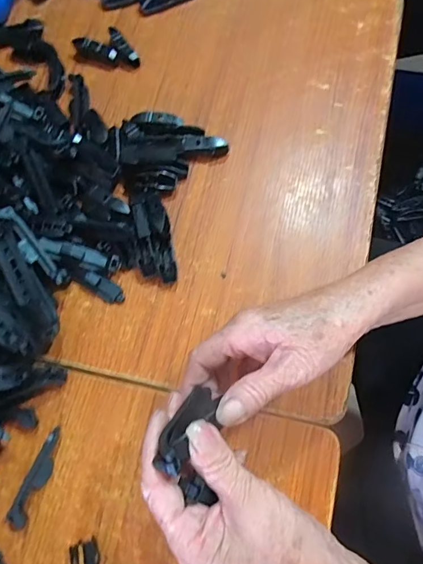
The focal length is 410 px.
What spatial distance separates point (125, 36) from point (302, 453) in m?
0.46

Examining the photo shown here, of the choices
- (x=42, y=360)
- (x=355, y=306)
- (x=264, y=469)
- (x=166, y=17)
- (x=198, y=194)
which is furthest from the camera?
(x=166, y=17)

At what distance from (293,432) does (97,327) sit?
0.19 m

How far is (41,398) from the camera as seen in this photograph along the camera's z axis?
1.168ft

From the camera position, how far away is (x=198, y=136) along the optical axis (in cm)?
40.6

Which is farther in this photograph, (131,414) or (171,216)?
(171,216)

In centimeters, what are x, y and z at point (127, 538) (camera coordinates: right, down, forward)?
(-6.6, 20.0, 31.9)

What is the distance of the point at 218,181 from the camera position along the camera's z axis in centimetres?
40.8

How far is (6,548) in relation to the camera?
32.4 cm

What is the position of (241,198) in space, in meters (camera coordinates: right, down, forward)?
(0.029, -0.081, 0.399)

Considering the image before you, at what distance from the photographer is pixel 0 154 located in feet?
1.20

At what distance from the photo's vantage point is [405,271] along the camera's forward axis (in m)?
0.27

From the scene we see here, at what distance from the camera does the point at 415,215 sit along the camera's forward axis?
82.1 cm

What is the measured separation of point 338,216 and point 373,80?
16.3cm

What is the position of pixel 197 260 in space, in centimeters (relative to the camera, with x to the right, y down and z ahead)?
(-1.3, -2.0, 38.1)

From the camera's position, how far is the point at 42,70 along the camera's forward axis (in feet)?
1.49

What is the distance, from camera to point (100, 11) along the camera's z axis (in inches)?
18.82

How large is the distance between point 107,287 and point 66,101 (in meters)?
0.21

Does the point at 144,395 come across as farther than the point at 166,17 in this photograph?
No

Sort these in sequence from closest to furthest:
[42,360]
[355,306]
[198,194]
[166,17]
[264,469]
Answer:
[355,306], [264,469], [42,360], [198,194], [166,17]

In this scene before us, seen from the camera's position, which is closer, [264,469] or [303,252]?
[264,469]

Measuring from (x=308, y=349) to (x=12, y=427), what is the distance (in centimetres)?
25.4

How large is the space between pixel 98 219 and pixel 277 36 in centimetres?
28.8
